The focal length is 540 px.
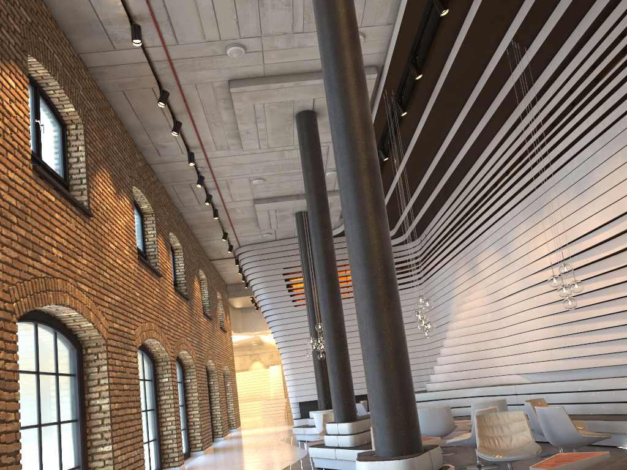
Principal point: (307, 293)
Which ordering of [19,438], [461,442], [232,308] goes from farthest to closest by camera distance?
[232,308] > [461,442] > [19,438]

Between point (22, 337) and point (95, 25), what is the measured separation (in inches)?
160

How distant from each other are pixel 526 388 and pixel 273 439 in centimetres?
808

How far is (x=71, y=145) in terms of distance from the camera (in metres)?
7.24

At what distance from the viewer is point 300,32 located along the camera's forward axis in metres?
7.50

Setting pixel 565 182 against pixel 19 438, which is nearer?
pixel 19 438

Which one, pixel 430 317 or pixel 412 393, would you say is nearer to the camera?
pixel 412 393

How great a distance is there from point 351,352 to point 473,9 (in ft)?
37.4

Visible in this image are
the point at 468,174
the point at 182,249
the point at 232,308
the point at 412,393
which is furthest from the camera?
the point at 232,308

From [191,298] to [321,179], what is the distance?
6.40m

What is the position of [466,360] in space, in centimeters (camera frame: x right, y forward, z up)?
(332, 1127, -141)

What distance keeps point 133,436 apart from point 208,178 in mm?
6244

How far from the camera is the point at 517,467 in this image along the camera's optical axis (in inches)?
268

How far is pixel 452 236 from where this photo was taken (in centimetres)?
1279

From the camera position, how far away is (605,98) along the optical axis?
6.61m

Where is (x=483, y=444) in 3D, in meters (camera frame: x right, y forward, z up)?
(1.97, 6.03, -1.69)

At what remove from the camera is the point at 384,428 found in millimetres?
4154

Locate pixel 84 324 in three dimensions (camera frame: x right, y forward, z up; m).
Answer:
(-2.77, 6.72, -0.38)

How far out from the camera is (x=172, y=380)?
10.9m

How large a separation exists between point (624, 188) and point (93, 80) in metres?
7.32

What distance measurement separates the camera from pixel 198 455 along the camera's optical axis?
1331cm

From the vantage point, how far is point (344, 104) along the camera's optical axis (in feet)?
15.1
